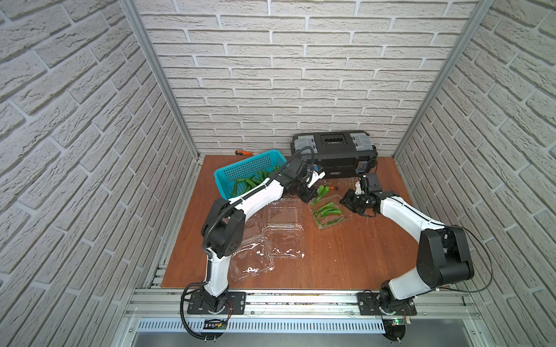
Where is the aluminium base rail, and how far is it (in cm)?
(264, 312), 74.3 cm
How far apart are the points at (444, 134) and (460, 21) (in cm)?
40.8
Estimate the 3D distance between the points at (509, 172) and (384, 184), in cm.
51.1
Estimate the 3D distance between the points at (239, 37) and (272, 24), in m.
0.136
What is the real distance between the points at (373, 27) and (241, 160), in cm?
77.8
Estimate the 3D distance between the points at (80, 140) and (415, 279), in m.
0.947
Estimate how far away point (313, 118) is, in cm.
109.8
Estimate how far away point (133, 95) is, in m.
0.757
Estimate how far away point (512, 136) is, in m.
0.619
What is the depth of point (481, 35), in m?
0.731
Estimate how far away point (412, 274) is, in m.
0.550
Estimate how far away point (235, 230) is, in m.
0.498
